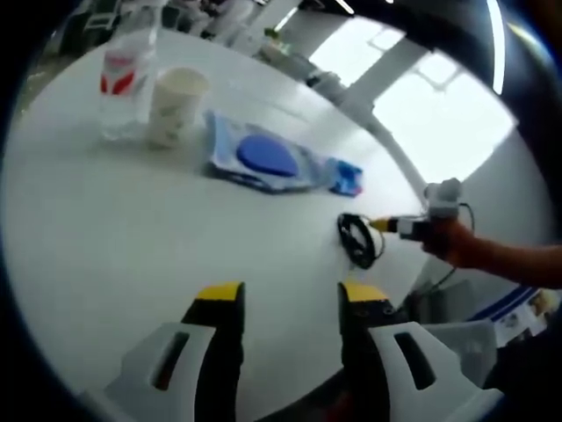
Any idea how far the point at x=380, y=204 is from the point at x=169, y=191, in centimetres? 55.8 centimetres
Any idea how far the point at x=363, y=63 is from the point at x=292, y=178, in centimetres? 353.6 centimetres
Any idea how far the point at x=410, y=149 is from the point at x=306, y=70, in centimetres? 175.3 centimetres
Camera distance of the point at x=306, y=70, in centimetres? 115.5 centimetres
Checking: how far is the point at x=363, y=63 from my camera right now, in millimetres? 2402 millimetres
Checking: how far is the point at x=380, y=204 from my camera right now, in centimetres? 53.9 centimetres
